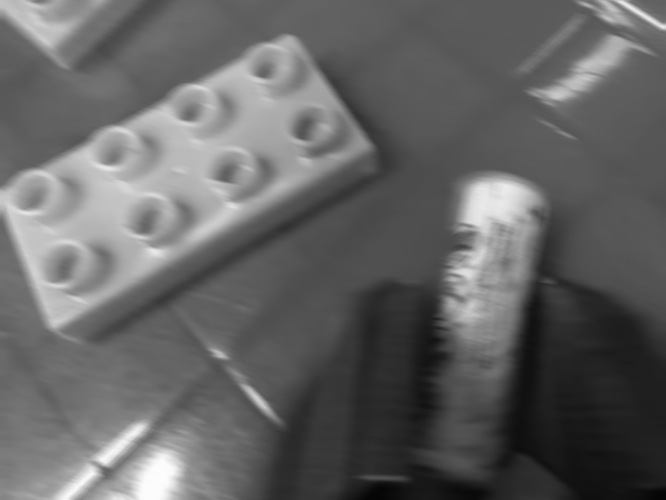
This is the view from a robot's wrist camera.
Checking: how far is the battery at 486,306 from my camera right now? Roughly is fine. 10 cm.
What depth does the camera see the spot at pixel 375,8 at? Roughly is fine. 13 cm.
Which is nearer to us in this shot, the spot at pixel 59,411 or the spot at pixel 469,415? The spot at pixel 469,415.
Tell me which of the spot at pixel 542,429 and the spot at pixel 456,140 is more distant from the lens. The spot at pixel 456,140.
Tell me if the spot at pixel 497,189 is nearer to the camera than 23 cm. Yes.
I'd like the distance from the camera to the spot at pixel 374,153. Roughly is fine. 11 cm.
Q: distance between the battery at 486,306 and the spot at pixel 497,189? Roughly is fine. 2 cm.
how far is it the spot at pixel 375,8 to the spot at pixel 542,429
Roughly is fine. 9 cm.
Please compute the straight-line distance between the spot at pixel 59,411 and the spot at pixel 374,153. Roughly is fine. 7 cm.
